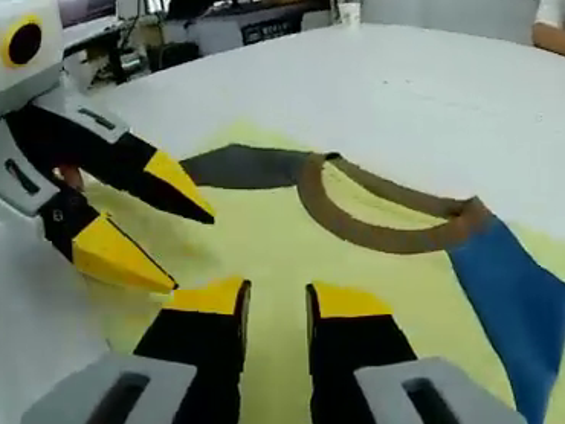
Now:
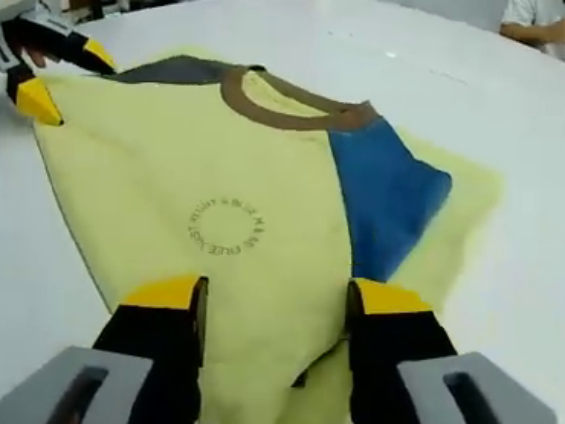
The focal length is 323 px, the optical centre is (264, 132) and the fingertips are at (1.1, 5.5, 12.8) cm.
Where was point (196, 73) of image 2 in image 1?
[262, 172]
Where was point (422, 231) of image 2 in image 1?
[559, 364]
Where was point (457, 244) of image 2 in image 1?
out of view
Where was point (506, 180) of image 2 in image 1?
out of view
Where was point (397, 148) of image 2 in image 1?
[519, 255]
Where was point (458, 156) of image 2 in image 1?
out of view
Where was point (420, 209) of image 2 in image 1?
[556, 339]
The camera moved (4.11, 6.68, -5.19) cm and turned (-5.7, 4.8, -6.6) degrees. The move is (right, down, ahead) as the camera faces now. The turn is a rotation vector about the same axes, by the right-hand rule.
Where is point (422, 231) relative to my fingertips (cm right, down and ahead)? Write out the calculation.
Match in image 1: (559, 364)
Lens distortion: too large to triangulate
Estimated depth ≈ 14.5 cm
Right of the camera ≈ 8.1 cm
Down from the camera ≈ 5.0 cm
Offset = (right, down, depth) - fingertips = (8.1, 5.0, 14.5) - (1.1, 5.5, 12.8) = (7.0, -0.5, 1.7) cm
Between the fingers? no
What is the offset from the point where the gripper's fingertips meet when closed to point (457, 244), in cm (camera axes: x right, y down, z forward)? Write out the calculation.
Match in image 1: out of view, so can't triangulate
Estimated depth ≈ 13.9 cm
Right of the camera ≈ 10.1 cm
Down from the camera ≈ 5.9 cm
Offset = (right, down, depth) - fingertips = (10.1, 5.9, 13.9) - (1.1, 5.5, 12.8) = (9.0, 0.4, 1.1) cm
Between the fingers? no
